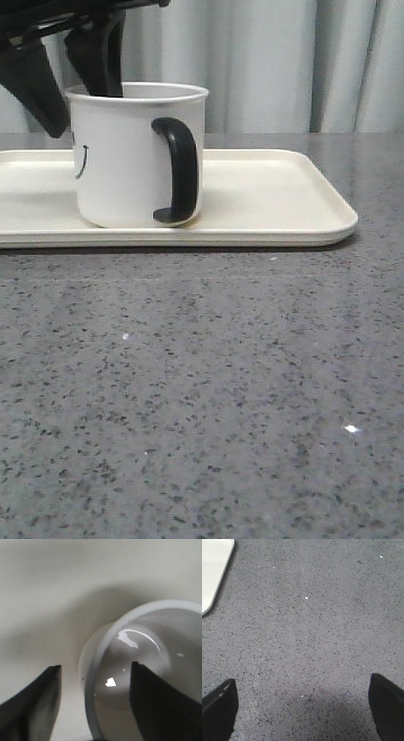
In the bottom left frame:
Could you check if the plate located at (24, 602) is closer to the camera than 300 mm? Yes.
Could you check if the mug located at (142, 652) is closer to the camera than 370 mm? Yes.
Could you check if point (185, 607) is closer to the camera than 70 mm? No.
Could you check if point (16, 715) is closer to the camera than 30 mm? No.
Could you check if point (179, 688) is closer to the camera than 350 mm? Yes.
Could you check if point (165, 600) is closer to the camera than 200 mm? Yes.
